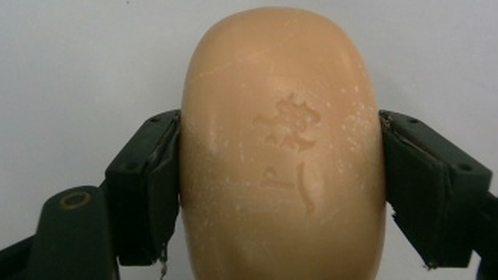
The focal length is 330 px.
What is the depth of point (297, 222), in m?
0.073
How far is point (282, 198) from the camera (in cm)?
7.4
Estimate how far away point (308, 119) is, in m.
0.079
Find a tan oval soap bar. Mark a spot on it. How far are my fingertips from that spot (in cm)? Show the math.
Where the fingertips would meet: pixel (278, 134), depth ≈ 11.2 cm
Tan oval soap bar: pixel (282, 183), depth ≈ 7.5 cm
Ahead = object depth − fingertip depth = 7.5 − 11.2 = -3.7 cm
Right of the fingertips ≈ -0.2 cm
Down from the fingertips ≈ 0.9 cm
Total distance = √(ahead² + right² + down²) = √((-3.7)² + (-0.2)² + 0.9²) = 3.8 cm
